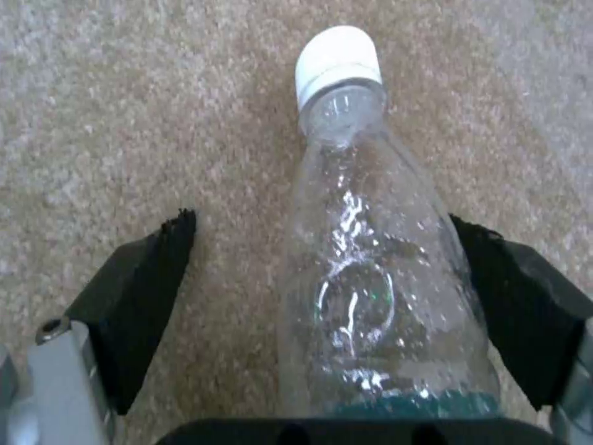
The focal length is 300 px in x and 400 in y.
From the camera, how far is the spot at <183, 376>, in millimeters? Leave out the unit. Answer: 103
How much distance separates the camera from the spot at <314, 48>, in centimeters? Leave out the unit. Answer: 10.8
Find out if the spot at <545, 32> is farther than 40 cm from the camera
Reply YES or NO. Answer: NO
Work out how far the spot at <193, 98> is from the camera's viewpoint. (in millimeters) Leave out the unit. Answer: 127
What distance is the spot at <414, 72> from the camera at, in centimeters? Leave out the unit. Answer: 15.9
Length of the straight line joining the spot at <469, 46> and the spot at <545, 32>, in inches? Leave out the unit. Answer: 2.5
